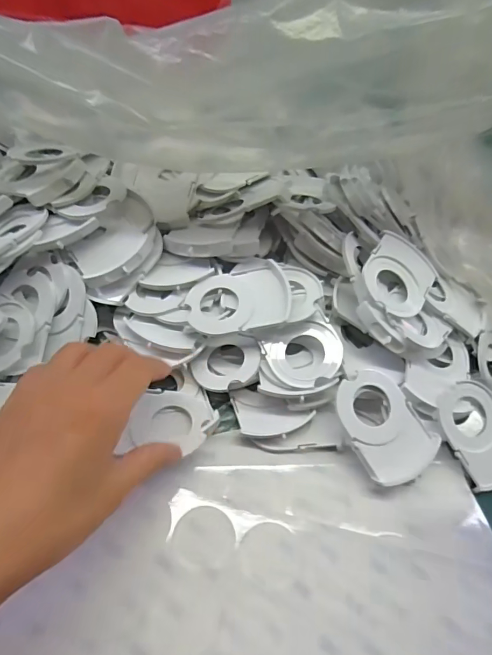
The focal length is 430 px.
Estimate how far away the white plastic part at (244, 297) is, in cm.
32.4
